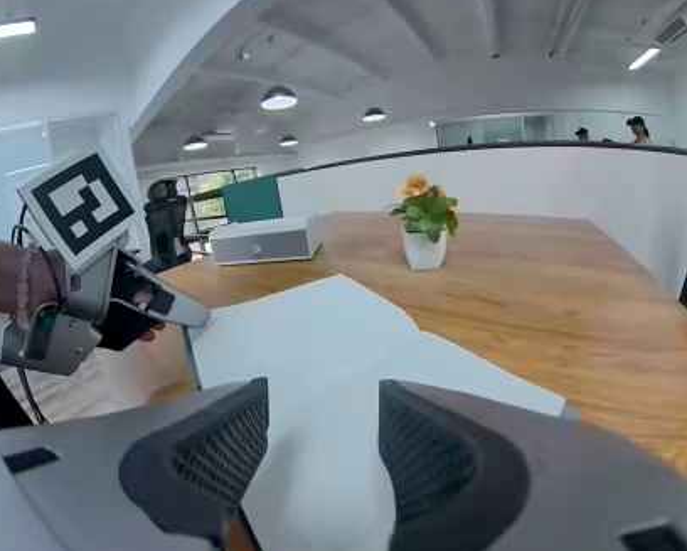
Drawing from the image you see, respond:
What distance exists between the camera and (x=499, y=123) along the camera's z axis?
14.070ft

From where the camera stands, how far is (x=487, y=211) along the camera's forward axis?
0.831 metres

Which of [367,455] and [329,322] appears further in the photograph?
[329,322]

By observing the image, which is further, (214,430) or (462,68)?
(462,68)

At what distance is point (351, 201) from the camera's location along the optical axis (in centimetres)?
112.3

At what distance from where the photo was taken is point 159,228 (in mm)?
1822

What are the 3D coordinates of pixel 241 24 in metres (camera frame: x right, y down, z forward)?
(-0.682, -1.773, 1.225)

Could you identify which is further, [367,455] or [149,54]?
[149,54]

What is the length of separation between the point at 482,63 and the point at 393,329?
6.055m

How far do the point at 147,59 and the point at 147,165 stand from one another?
3.020 m

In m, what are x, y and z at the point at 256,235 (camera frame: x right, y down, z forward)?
(-0.190, -0.088, 0.533)

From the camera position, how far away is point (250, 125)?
4.962 metres

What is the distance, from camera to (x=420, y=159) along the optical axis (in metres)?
0.886

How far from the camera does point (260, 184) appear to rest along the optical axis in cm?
141.3

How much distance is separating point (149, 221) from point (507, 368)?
7.774ft

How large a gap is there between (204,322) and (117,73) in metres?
4.281

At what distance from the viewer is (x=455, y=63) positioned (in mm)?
3981

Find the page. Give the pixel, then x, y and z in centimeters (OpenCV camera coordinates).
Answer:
(327,342), at (-1.4, 6.2, 23.1)
